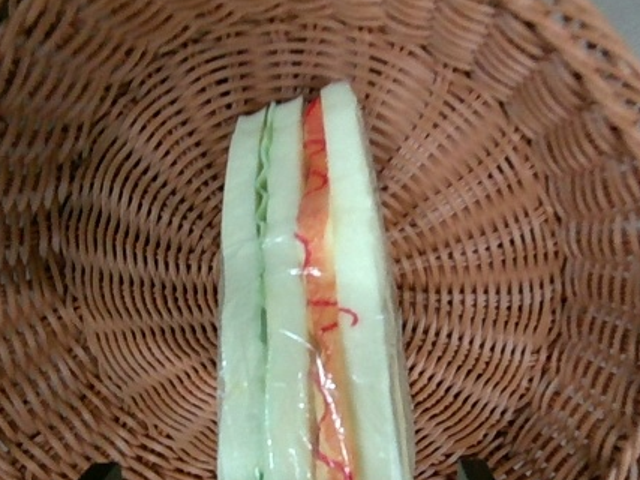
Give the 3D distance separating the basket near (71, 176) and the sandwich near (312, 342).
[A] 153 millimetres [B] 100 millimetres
[A]
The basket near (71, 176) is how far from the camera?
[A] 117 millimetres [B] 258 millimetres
[B]
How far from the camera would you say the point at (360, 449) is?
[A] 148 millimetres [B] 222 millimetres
[A]
